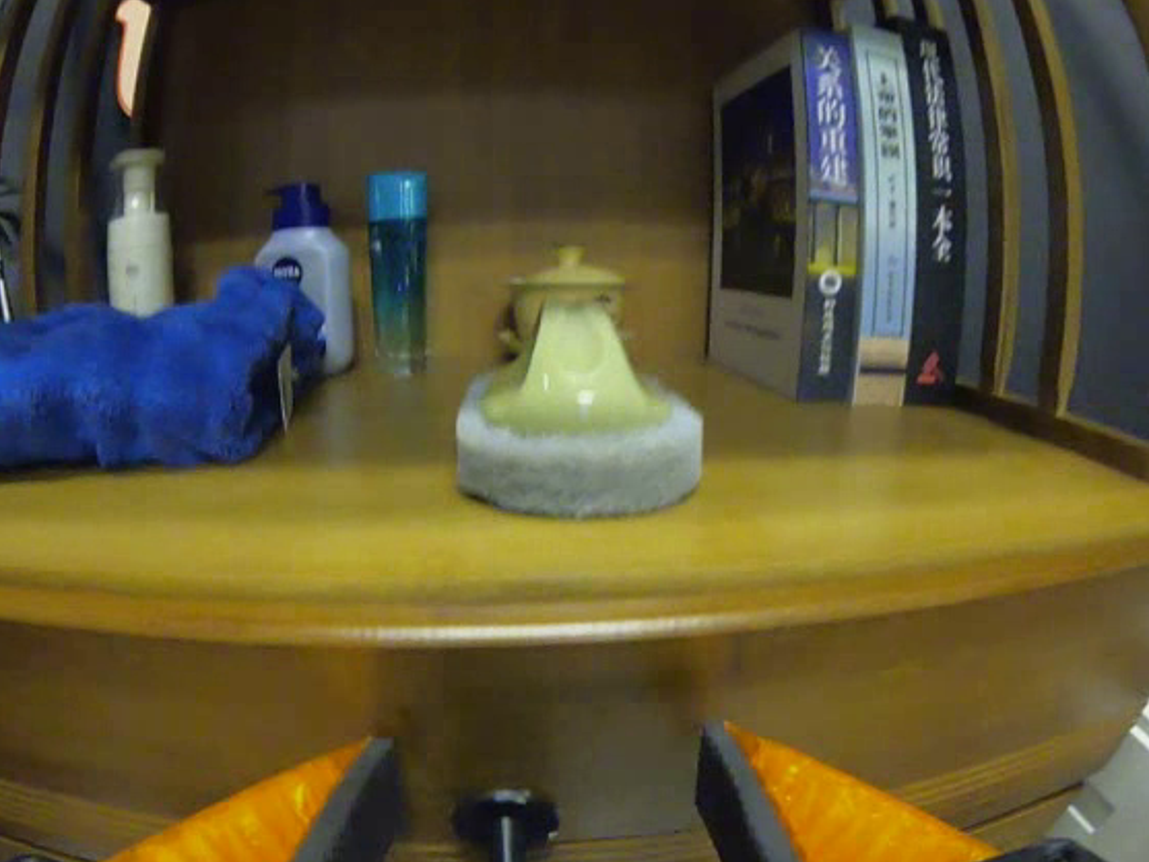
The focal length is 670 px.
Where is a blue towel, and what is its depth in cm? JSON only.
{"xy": [100, 386], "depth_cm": 20.6}
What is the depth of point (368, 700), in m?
0.134
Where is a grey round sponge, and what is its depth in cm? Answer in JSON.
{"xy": [613, 473], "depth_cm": 17.3}
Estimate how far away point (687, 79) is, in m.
0.435
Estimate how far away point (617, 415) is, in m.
0.178
